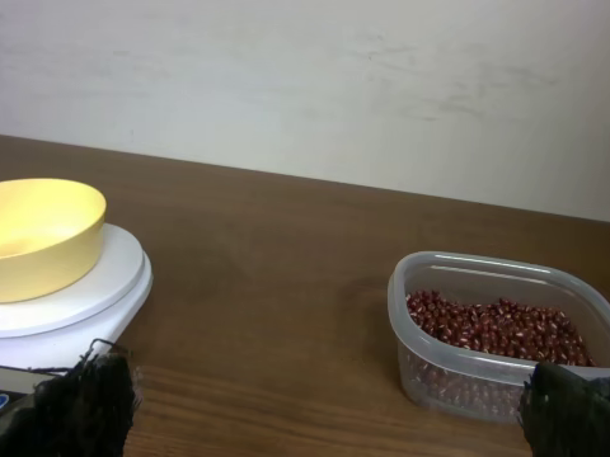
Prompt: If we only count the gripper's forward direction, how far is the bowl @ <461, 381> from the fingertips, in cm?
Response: Roughly 12.5 centimetres.

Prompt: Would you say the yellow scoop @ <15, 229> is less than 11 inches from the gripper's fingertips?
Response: No.

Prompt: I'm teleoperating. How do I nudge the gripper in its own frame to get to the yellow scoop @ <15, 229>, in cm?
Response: 26.6 centimetres left, 7.1 centimetres down, 23.5 centimetres forward.

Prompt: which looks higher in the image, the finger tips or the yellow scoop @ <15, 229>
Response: The yellow scoop @ <15, 229>.

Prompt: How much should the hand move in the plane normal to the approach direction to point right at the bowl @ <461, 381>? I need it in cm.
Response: 8.0 centimetres right, 12.5 centimetres down.

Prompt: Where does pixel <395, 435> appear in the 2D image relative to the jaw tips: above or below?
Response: Below.

